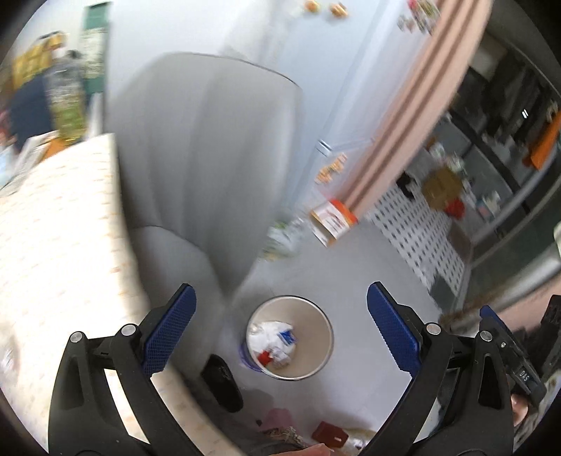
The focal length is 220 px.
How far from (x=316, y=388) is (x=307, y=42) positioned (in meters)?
1.47

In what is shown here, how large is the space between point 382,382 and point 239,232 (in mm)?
1127

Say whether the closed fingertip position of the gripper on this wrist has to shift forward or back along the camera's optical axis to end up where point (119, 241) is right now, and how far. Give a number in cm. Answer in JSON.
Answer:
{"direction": "forward", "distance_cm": 10.1}

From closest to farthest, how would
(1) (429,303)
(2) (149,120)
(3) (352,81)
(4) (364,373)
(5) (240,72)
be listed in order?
(5) (240,72)
(2) (149,120)
(3) (352,81)
(4) (364,373)
(1) (429,303)

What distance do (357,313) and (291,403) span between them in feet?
1.95

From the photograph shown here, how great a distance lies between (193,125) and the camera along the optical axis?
1.272 ft

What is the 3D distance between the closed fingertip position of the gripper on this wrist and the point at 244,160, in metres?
0.28

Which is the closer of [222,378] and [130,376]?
[130,376]

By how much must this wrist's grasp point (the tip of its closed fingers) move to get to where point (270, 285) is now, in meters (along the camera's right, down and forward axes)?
(-0.047, 0.260, 0.894)

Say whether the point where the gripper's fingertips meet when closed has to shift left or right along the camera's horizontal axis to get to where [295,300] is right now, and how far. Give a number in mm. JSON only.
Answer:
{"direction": "right", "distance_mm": 43}

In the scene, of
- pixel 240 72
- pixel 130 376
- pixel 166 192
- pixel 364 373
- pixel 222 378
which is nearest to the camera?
pixel 130 376

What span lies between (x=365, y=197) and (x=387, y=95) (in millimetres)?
640

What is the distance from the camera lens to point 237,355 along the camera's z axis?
2.581 ft

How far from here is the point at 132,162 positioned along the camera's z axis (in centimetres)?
41.3

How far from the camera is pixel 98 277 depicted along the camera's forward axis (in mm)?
182

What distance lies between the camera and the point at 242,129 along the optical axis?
1.133 feet

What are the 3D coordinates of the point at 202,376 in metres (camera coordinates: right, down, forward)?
(-0.312, 0.606, 0.664)

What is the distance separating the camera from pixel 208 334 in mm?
441

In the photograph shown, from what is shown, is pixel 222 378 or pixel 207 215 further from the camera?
pixel 222 378

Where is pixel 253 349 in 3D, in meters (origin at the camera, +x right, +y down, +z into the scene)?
(-0.095, 0.438, 0.665)

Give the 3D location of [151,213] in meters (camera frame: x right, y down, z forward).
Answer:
(-0.360, -0.033, 0.525)

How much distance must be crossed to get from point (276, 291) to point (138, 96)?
0.95 metres

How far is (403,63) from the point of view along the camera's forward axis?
61.2 cm

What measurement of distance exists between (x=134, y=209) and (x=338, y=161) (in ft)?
2.77

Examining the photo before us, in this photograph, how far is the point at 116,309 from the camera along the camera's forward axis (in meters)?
0.17

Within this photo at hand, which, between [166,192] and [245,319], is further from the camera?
[245,319]

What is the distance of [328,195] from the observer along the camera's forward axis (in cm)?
123.3
